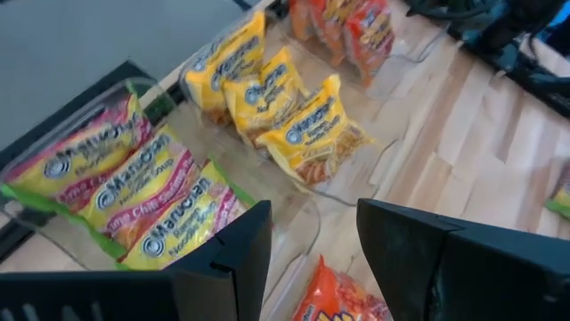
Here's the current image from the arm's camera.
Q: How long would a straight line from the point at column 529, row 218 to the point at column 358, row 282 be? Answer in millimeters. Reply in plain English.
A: 349 mm
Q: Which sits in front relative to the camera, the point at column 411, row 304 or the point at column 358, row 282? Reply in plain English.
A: The point at column 411, row 304 sits closer.
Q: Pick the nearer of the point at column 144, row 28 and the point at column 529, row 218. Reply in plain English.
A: I'd say the point at column 529, row 218.
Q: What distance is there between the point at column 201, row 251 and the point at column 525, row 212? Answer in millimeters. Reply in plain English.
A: Roughly 611 mm.
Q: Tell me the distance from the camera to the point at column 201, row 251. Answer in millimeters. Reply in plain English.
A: The depth is 68 mm.
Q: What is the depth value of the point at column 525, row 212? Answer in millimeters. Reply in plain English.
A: The depth is 495 mm.
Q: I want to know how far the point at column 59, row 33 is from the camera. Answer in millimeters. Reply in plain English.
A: Estimated at 1266 mm.
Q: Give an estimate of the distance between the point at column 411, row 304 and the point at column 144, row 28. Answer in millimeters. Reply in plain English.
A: It's about 1652 mm.
